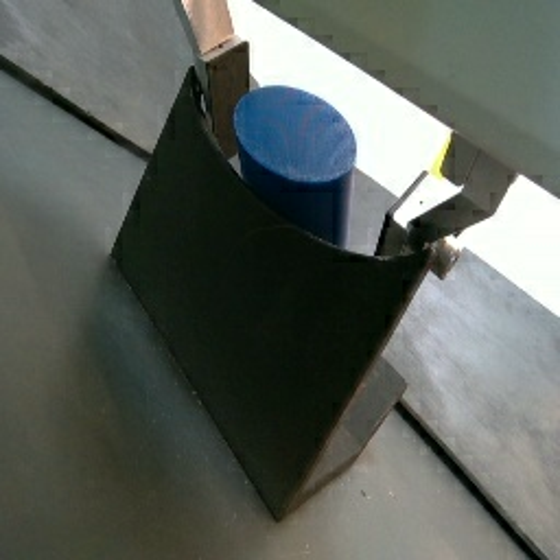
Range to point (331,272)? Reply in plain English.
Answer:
Point (331,272) sits 10.5 cm from the camera.
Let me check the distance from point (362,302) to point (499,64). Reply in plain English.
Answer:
Straight-line distance, point (362,302) to point (499,64): 5.3 cm.
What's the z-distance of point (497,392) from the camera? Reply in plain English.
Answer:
Seen from the camera, point (497,392) lies at a depth of 30.6 cm.
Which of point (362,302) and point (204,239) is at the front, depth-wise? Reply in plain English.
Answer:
Of point (362,302) and point (204,239), the one in front from the camera's view is point (362,302).
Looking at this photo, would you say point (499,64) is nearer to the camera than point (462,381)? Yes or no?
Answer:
Yes
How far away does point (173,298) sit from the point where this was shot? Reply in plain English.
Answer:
The depth at point (173,298) is 13.8 cm.
